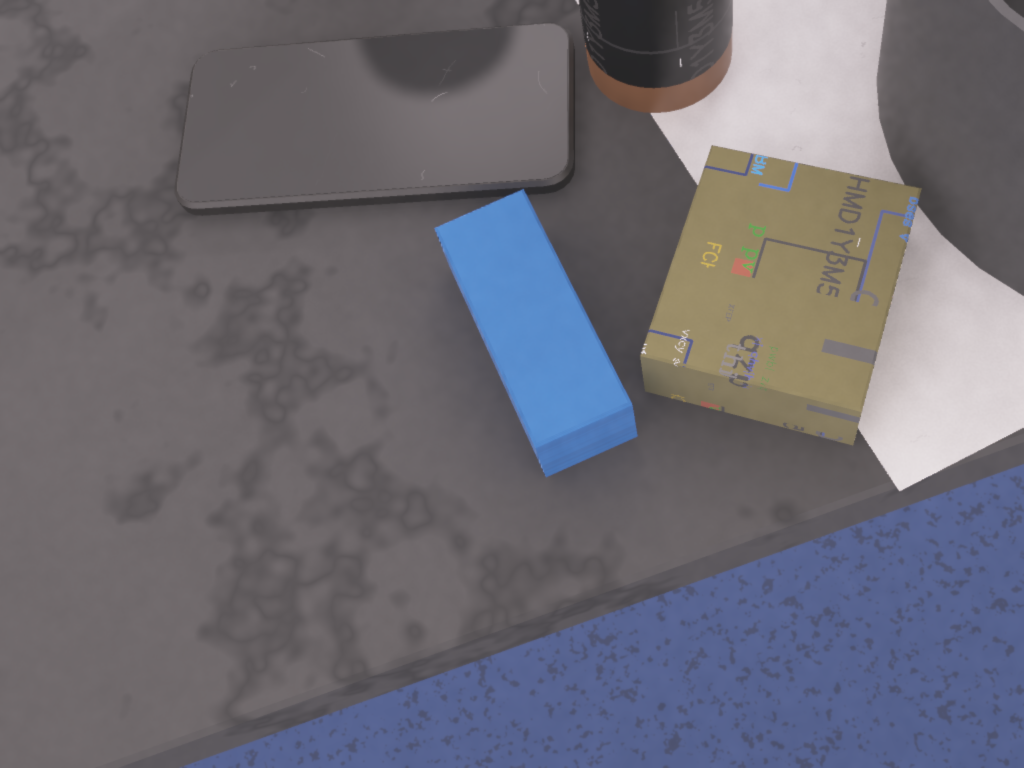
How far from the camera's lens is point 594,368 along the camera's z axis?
0.402m

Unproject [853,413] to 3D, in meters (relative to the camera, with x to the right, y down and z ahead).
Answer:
(0.102, 0.009, 0.387)

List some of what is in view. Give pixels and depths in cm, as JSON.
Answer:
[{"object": "phone", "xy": [379, 120], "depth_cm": 47.8}]

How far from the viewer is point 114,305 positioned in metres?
0.472

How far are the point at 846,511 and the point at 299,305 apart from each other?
200 millimetres

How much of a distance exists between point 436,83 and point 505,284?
0.104 metres

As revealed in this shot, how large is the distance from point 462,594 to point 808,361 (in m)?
0.129

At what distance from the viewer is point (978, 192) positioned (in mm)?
396

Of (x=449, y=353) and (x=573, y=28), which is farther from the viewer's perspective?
(x=573, y=28)

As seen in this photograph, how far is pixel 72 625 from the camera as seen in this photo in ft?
1.393

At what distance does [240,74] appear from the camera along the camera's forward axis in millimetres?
496

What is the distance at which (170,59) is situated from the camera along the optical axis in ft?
1.691

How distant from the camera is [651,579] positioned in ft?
1.340

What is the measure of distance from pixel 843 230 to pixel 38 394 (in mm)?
283

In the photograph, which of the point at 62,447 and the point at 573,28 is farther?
the point at 573,28

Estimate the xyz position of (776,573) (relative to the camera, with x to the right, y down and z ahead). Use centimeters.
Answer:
(24.9, 17.8, 121.9)

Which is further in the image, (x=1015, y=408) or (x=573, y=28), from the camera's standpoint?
(x=573, y=28)

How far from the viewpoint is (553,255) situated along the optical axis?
0.421 m
